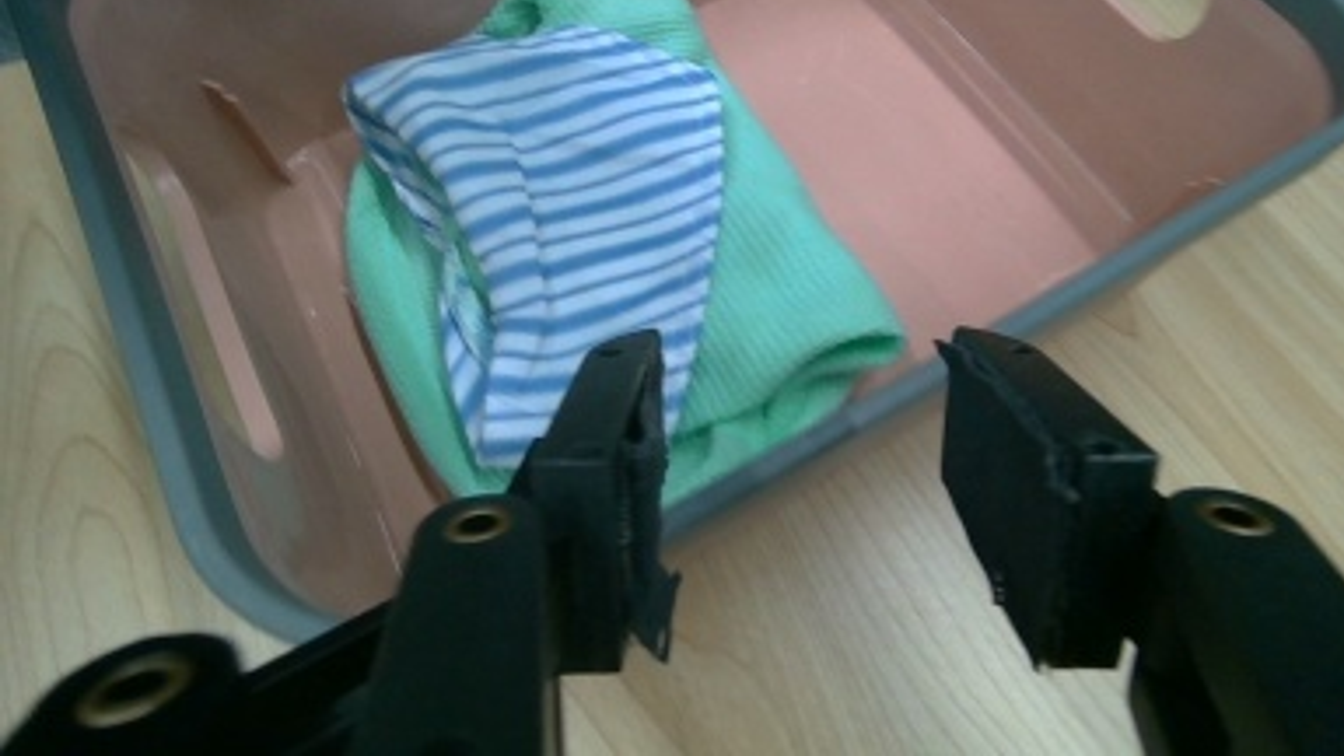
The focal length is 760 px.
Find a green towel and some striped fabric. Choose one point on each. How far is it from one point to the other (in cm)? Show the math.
Green towel: pixel (799, 320), depth ≈ 19.8 cm
Striped fabric: pixel (544, 134), depth ≈ 21.9 cm
Offset in the image plane ≈ 9.0 cm
Depth offset = 21.9 - 19.8 = 2.1 cm
Straight-line distance = sqrt(offset in the image plane^2 + depth offset^2) = sqrt(9.0^2 + 2.1^2) = 9.2 cm
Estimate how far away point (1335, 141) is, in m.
0.164
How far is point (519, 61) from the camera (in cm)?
21.9
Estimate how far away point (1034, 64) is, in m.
0.268
